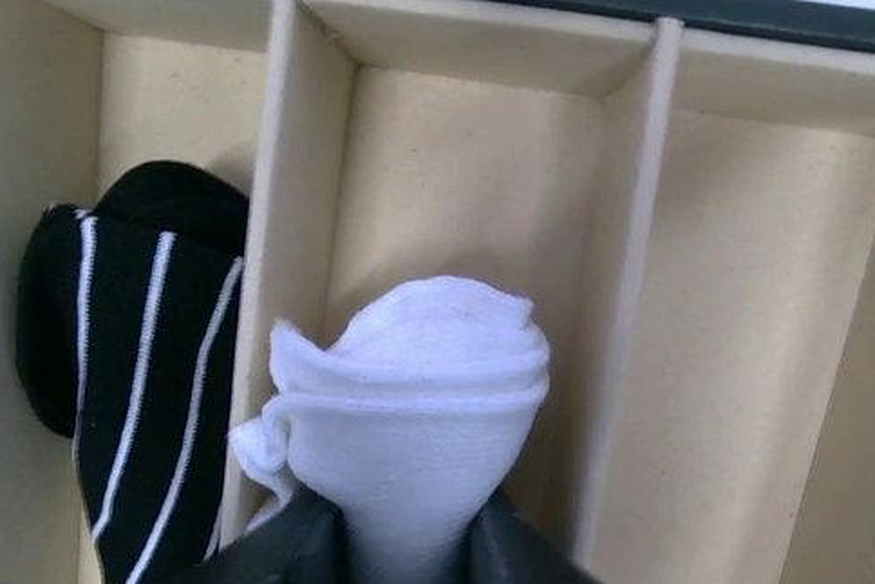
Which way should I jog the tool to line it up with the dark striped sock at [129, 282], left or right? Left.
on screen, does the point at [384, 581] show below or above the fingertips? Below.
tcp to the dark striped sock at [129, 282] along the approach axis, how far 0.016 m.
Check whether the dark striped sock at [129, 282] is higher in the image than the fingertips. Yes.
